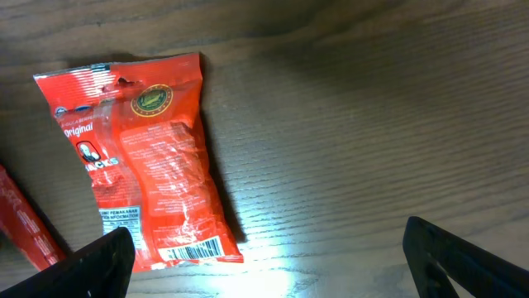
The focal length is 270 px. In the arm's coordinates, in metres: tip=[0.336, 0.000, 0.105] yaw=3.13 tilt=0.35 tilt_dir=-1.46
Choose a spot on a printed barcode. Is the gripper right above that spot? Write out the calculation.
Printed barcode: pixel (204, 249)
Where the gripper would land: (269, 179)
Error right in the picture ≈ -0.045 m
Error up in the picture ≈ -0.047 m
Picture right, in the arm's axes = (cos(yaw), sin(yaw)) = (cos(3.13), sin(3.13)) = (-1.000, 0.012)
Picture up, in the arm's axes = (-sin(yaw), cos(yaw)) = (-0.012, -1.000)
Move = error right × picture right + error up × picture up = -0.045 × (-1.000, 0.012) + (-0.047) × (-0.012, -1.000) = (0.046, 0.046) m
Target = tip + move = (0.336, 0.000) + (0.046, 0.046) = (0.382, 0.046) m
Distance to move = √(0.046² + 0.046²) = 0.065 m
Lined up (within 0.02 m)? 0.065 ≥ 0.02, so no
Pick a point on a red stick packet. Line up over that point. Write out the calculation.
Red stick packet: pixel (124, 104)
Where the gripper would land: (269, 179)
Error right in the picture ≈ -0.099 m
Error up in the picture ≈ 0.056 m
Picture right, in the arm's axes = (cos(yaw), sin(yaw)) = (cos(3.13), sin(3.13)) = (-1.000, 0.012)
Picture up, in the arm's axes = (-sin(yaw), cos(yaw)) = (-0.012, -1.000)
Move = error right × picture right + error up × picture up = -0.099 × (-1.000, 0.012) + 0.056 × (-0.012, -1.000) = (0.098, -0.057) m
Target = tip + move = (0.336, 0.000) + (0.098, -0.057) = (0.434, -0.057) m
Distance to move = √(0.098² + (-0.057)²) = 0.113 m
Lined up before moving (within 0.02 m)? 0.113 ≥ 0.02, so no
